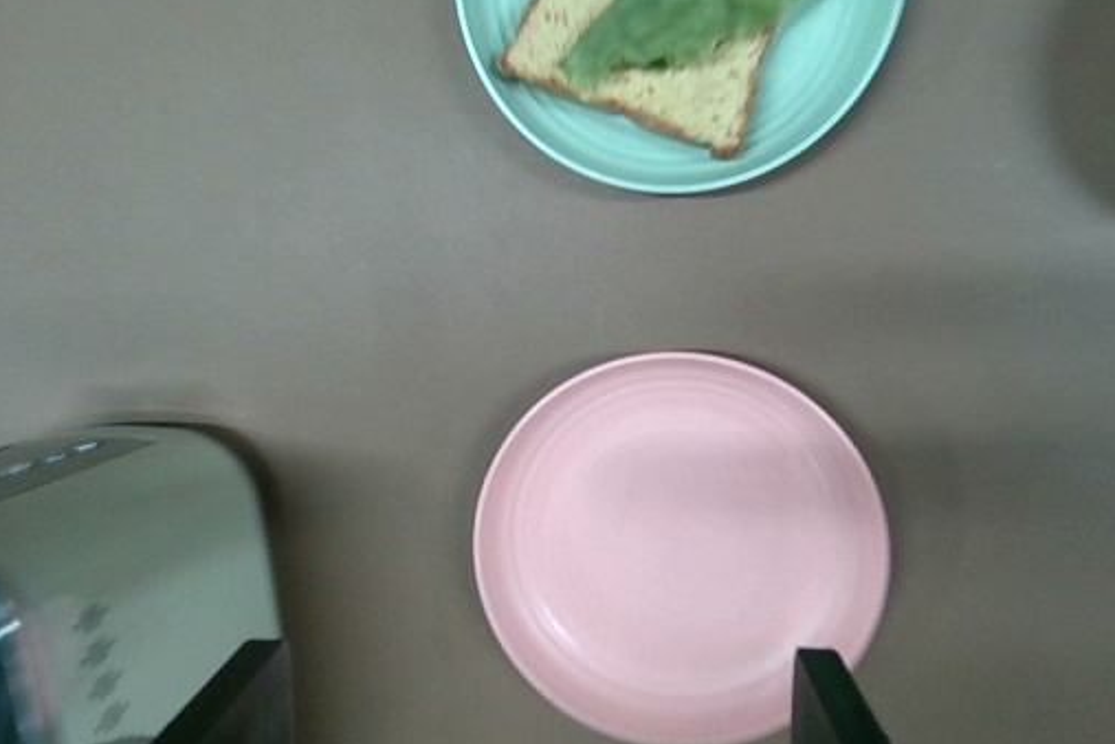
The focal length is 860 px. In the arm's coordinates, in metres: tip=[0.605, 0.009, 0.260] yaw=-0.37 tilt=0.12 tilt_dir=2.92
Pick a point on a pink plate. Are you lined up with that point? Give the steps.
Pink plate: at (682, 549)
Going straight down, the gripper lands at: (638, 438)
Error right in the image: about 0.022 m
Error up in the image: about -0.057 m
Image right, in the arm's axes = (cos(yaw), sin(yaw)) = (cos(-0.37), sin(-0.37)) = (0.932, -0.362)
Image up, in the arm's axes = (-sin(yaw), cos(yaw)) = (0.362, 0.932)
Move = error right * image right + error up * image up = 0.022 * (0.932, -0.362) + (-0.057) * (0.362, 0.932) = (0.000, -0.061) m
Target = tip + move = (0.605, 0.009) + (0.000, -0.061) = (0.605, -0.052) m
Length of the move = sqrt(0.000^2 + (-0.061)^2) = 0.061 m
Lined up (within 0.02 m)? 0.061 >= 0.02, so no
